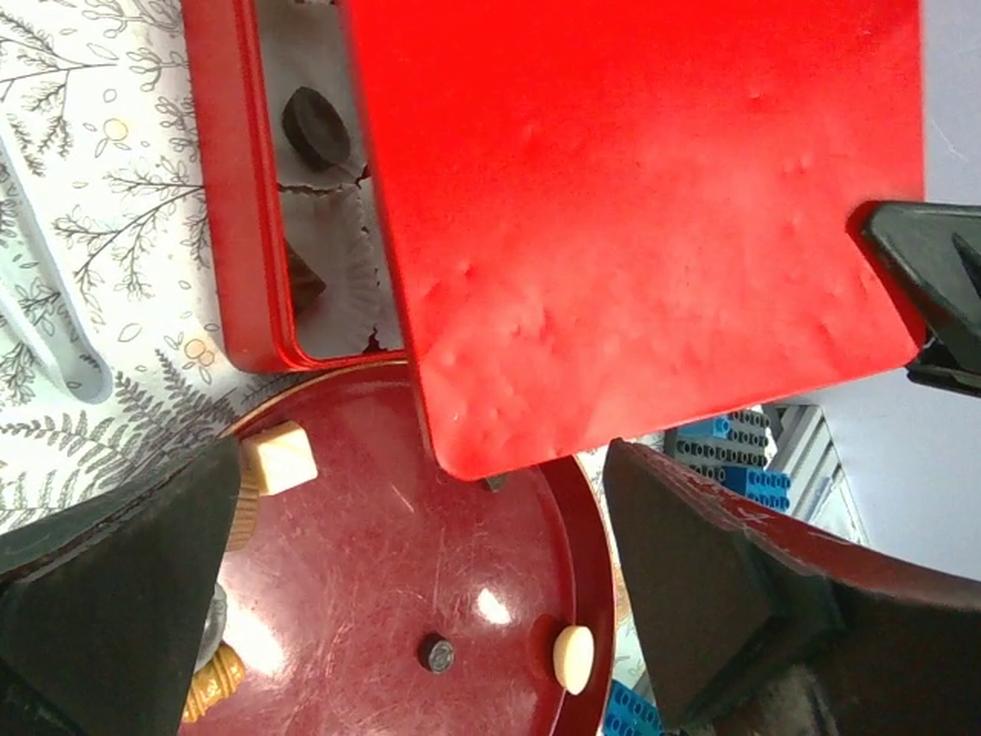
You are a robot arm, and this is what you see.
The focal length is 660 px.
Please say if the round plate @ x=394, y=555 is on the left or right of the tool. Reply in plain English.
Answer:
Easy: left.
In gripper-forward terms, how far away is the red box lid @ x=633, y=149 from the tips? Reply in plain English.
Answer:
About 11.5 cm.
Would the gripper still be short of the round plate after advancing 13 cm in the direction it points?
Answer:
No.
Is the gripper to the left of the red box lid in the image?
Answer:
Yes.
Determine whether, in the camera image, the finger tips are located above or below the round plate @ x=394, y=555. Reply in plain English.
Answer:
In the camera image, the finger tips are above the round plate @ x=394, y=555.
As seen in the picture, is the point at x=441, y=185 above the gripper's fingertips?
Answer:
Yes.
